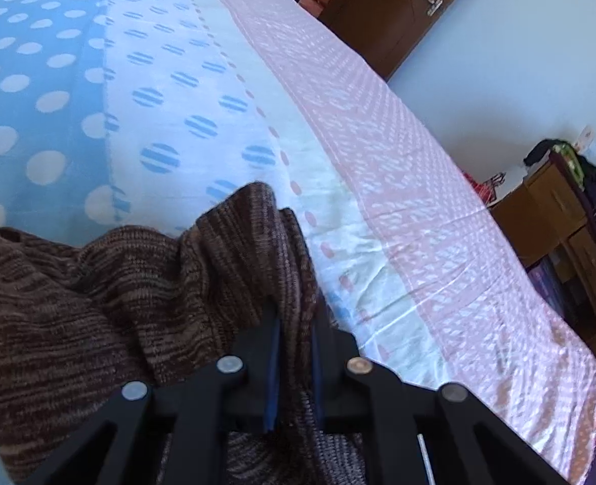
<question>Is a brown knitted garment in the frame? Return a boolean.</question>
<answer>true</answer>
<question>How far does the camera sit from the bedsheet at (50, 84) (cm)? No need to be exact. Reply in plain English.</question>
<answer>Its depth is about 18 cm.</answer>
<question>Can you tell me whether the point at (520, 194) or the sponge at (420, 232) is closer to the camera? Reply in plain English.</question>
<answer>No sponge in view, so I can't say.</answer>
